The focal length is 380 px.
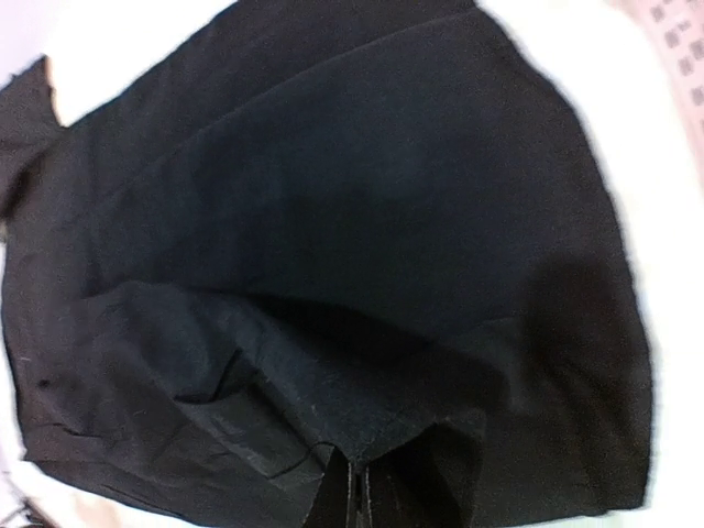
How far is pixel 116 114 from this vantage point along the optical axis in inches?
10.17

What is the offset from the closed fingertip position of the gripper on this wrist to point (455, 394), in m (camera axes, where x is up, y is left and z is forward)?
(-0.005, -0.044, 0.061)

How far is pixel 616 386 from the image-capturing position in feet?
0.43

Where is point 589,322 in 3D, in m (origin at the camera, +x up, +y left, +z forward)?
(-0.026, -0.102, 0.139)

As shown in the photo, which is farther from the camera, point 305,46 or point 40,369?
point 40,369

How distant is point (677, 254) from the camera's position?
0.422 feet

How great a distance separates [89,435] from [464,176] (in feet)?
1.21

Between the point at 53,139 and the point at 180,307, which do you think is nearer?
the point at 180,307

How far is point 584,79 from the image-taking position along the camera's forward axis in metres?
0.14

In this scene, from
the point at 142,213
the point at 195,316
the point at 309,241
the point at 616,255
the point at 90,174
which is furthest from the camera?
the point at 90,174

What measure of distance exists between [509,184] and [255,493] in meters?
0.23

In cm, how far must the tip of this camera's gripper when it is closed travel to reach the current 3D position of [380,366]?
8.1

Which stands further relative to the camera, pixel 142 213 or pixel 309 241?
pixel 142 213

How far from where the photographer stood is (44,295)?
0.30m

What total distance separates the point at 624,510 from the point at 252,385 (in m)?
0.21

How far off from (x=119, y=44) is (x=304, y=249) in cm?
30.3

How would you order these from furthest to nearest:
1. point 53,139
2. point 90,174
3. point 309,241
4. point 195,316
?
point 53,139 > point 90,174 > point 195,316 > point 309,241

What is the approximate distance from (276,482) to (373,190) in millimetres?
175

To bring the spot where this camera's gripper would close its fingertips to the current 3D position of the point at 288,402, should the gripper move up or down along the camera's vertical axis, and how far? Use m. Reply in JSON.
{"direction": "down", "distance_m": 0.023}

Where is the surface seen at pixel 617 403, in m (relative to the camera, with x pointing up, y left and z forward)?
(-0.063, -0.118, 0.131)

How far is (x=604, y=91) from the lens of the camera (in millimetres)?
141

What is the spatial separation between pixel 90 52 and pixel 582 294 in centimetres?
48.6

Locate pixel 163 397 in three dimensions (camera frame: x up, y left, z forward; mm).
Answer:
(-93, 132, 226)

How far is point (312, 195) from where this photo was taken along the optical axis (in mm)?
188

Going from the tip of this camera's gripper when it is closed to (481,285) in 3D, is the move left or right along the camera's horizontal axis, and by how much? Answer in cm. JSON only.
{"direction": "right", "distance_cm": 5.5}

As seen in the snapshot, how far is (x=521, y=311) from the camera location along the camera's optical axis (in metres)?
0.15

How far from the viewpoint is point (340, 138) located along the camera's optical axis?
0.18 meters
